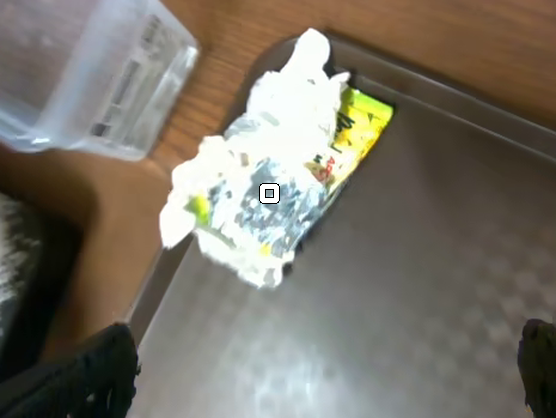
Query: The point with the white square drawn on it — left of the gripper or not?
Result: yes
